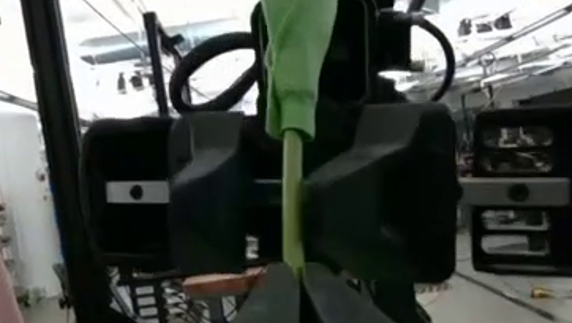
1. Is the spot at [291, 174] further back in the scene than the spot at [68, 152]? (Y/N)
N
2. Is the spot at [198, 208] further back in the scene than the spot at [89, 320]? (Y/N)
N
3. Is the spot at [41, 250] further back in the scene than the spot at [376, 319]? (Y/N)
Y
